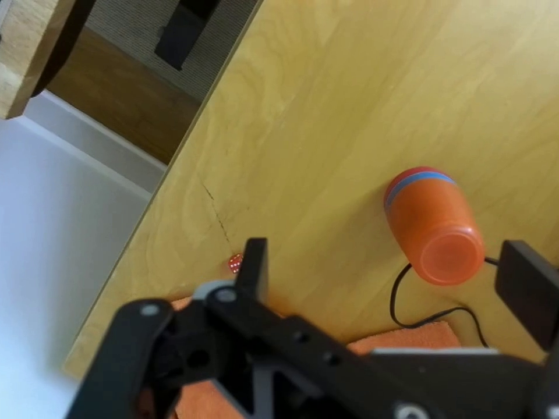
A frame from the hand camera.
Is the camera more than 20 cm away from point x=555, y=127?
yes

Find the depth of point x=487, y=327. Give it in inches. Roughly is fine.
Estimated at 19 in.

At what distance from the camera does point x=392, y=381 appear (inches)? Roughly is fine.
About 3 in.

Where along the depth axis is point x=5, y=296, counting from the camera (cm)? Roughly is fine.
Close to 68 cm.

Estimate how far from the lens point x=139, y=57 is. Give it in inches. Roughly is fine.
I'd estimate 47 in.

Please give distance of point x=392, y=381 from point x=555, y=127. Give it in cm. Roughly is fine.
They're about 41 cm apart.

